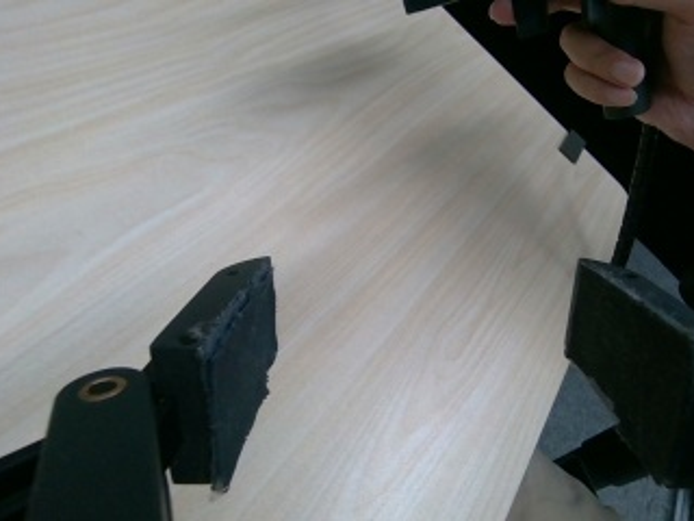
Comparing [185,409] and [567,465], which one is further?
[567,465]

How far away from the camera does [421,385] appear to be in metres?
0.246

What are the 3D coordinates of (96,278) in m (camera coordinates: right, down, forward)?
(-0.106, 0.008, 0.207)

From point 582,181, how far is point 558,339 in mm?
179

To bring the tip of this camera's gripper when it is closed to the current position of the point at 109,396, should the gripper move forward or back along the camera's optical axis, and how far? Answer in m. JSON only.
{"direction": "back", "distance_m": 0.050}

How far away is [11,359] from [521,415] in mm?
244

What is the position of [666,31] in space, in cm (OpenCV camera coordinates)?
(15.5, -11.1, 21.5)

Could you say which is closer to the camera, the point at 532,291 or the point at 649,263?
the point at 532,291

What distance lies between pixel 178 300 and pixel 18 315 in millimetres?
58

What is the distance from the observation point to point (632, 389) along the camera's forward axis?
79 millimetres

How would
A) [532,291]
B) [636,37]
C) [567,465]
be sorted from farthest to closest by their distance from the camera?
1. [567,465]
2. [532,291]
3. [636,37]

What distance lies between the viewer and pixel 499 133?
389 millimetres

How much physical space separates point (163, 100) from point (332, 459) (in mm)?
208

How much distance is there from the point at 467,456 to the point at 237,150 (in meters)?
0.207

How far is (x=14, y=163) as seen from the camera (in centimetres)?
21.7

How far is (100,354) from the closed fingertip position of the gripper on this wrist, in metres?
0.146

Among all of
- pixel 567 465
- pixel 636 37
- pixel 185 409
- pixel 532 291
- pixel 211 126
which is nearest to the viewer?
pixel 185 409

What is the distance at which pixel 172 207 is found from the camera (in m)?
0.237

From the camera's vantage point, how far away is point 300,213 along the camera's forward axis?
0.876 ft

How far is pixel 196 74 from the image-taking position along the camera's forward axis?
0.931ft

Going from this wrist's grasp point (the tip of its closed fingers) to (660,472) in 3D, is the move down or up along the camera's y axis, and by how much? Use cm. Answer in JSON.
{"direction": "down", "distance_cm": 2.7}

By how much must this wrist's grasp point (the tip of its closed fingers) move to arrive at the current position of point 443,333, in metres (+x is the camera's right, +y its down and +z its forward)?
(0.037, 0.035, 0.156)

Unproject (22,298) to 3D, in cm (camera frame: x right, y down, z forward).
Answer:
(-12.7, 1.5, 19.3)

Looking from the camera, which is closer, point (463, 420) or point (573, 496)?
point (463, 420)

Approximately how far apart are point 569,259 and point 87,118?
32.5 cm

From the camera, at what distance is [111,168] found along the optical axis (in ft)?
0.769

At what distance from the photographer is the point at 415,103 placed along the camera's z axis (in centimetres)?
36.1
